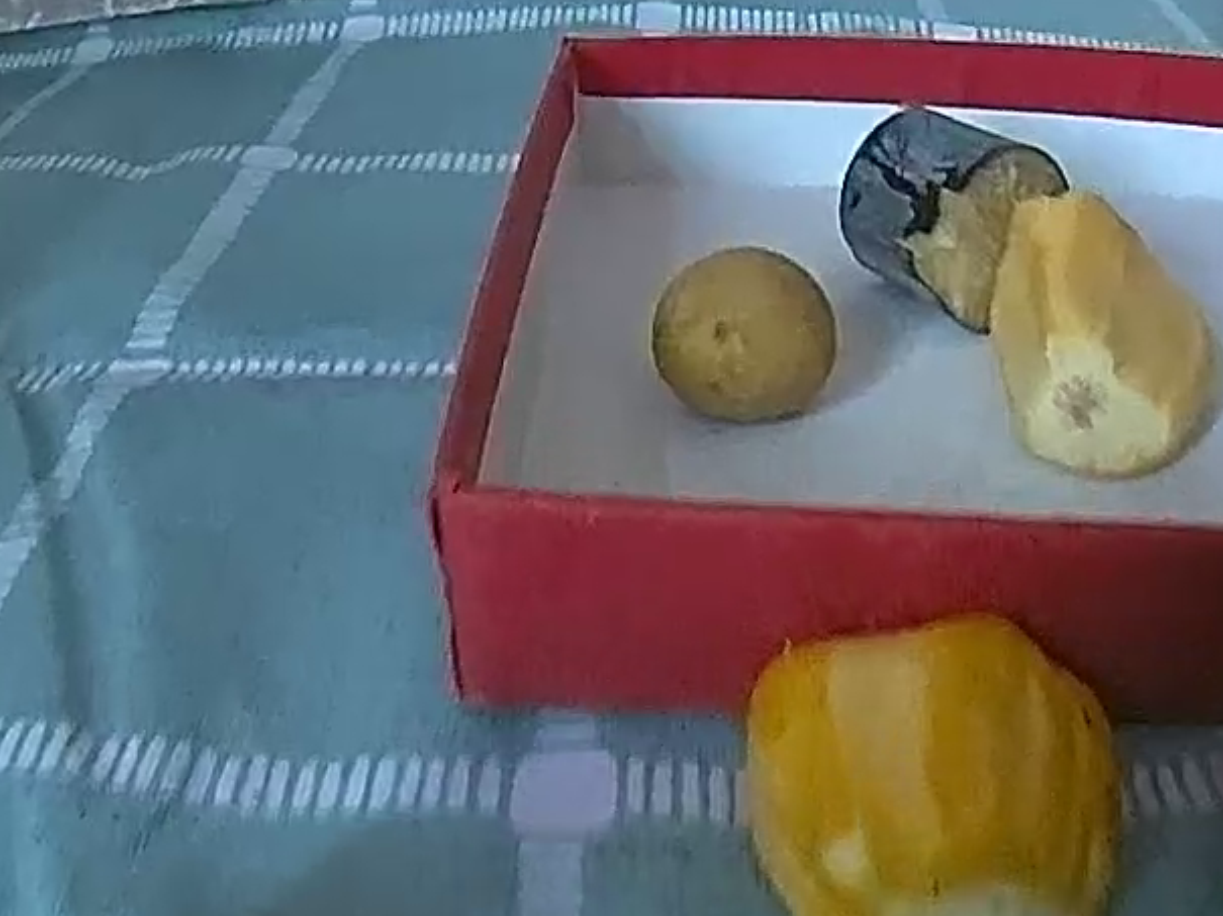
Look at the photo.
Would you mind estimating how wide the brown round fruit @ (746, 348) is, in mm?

My estimate is 29mm.

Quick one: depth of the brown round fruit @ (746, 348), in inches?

The depth is 9.2in.

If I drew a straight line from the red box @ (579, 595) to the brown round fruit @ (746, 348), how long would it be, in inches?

2.7in or so.

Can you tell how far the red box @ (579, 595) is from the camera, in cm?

Roughly 18.1cm.

